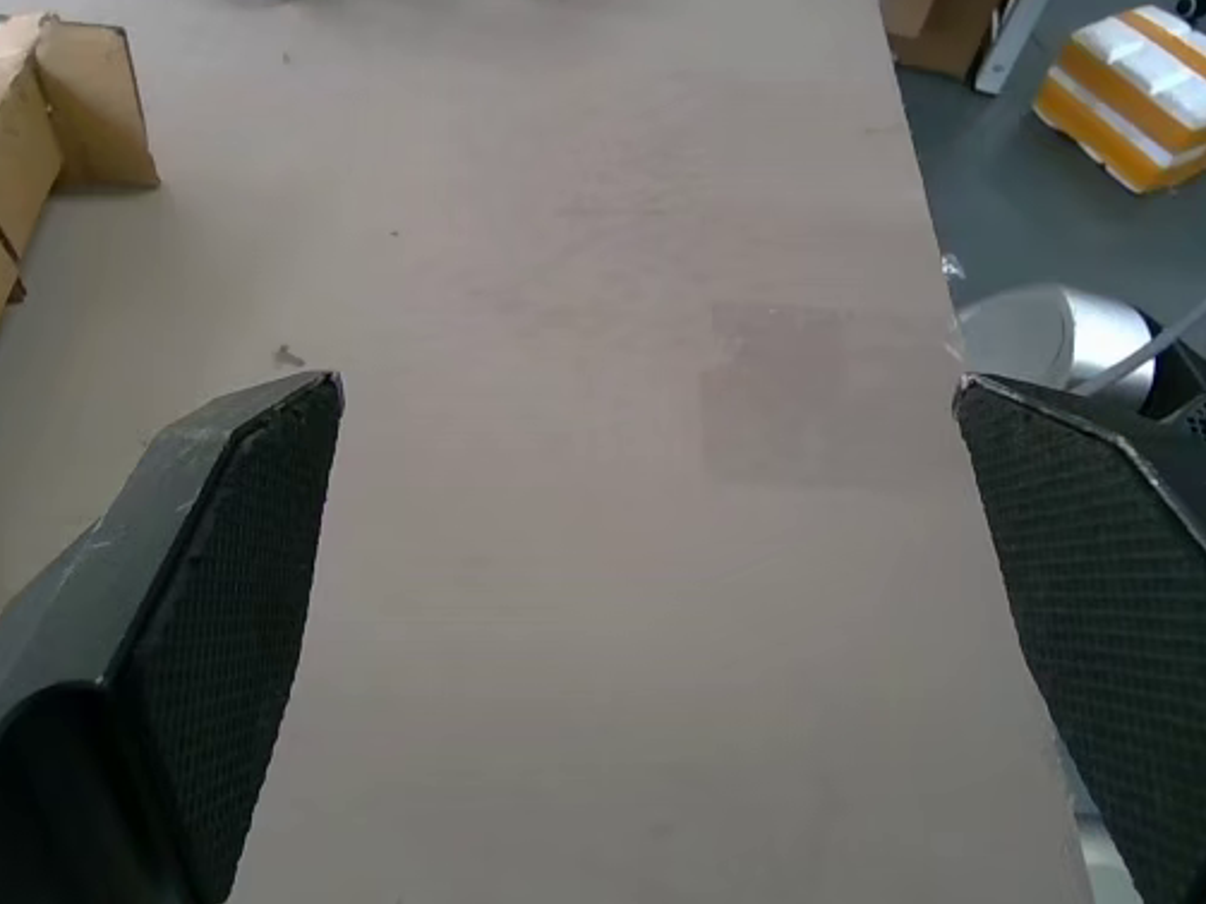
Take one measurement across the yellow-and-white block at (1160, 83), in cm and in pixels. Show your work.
Physical size ≈ 25.2 cm
Edge pixels: (1097, 162), (1201, 33)
Size in the image = √((1201 − 1097)² + (162 − 33)²) = 166 px
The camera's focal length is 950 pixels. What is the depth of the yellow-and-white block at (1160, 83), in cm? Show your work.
Depth = focal length × physical size / size in the image = 950 × 25.2 / 166 = 144.2 cm
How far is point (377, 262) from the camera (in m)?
0.254
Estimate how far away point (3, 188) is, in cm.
22.9
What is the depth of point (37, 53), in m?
0.239
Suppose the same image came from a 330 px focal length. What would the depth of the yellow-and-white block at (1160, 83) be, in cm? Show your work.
Depth = focal length × physical size / size in the image = 330 × 25.2 / 166 = 50.1 cm
